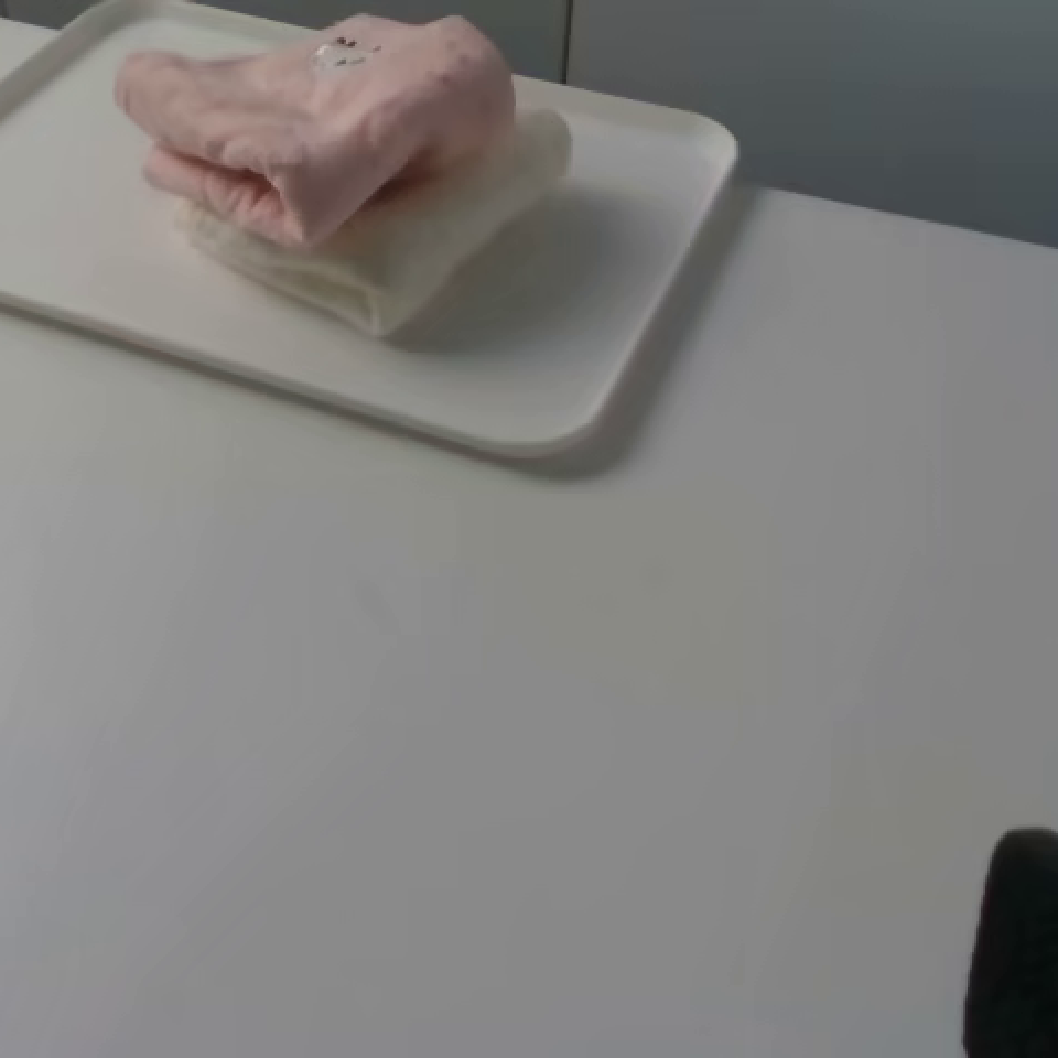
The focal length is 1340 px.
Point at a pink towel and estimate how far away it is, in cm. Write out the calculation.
Location: (283, 137)
Endpoints: (146, 163), (511, 100)
Apparent size = sqrt((511 - 146)**2 + (163 - 100)**2) = 370 px
Physical size ~ 16.1 cm
Distance from the camera = focal length * physical size / apparent size = 1340 * 16.1 / 370 = 58.3 cm
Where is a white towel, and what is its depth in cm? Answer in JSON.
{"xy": [395, 254], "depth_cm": 56.5}
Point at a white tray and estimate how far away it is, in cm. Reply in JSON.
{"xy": [23, 208], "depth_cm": 62.5}
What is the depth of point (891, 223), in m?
0.623
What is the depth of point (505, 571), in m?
0.486
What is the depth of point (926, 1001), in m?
0.385
